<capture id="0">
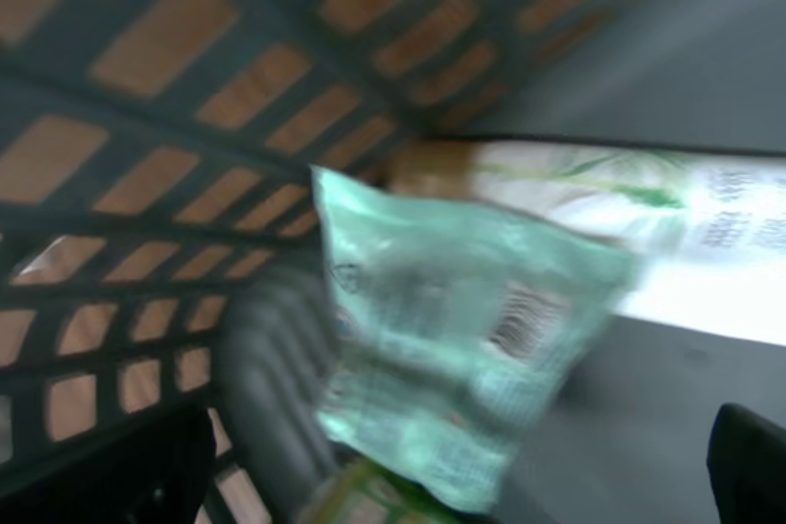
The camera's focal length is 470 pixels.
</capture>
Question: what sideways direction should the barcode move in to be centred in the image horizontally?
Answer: Left

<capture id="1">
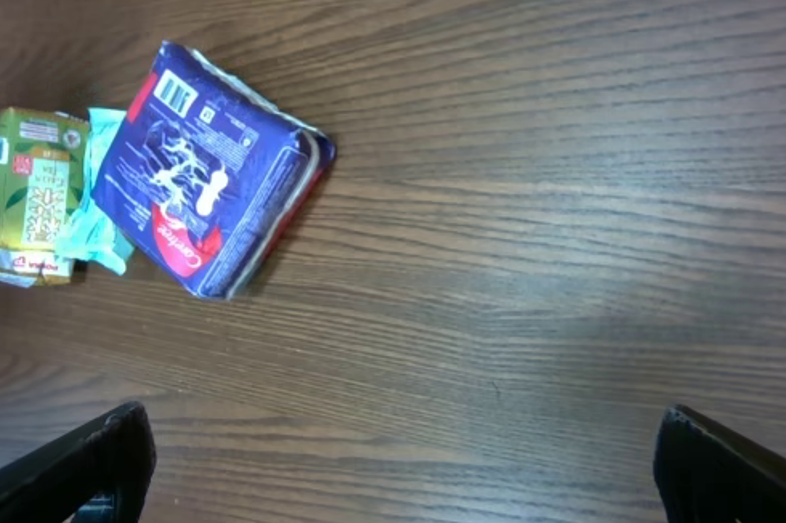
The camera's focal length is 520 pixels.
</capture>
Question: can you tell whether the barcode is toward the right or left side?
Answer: Left

